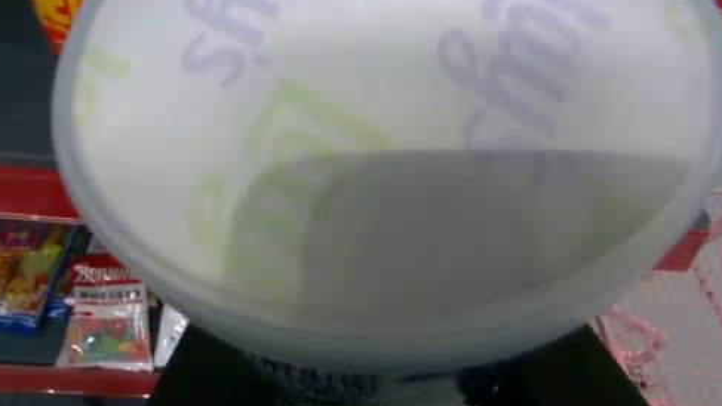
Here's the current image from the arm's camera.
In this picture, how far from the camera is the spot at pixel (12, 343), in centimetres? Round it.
62 cm

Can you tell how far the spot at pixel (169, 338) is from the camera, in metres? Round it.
0.66 m

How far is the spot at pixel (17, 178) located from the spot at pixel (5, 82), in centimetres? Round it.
11 cm

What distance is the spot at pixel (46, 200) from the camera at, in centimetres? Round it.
33 cm

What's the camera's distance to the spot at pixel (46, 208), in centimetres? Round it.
33 cm

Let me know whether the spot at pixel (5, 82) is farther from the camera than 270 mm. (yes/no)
yes

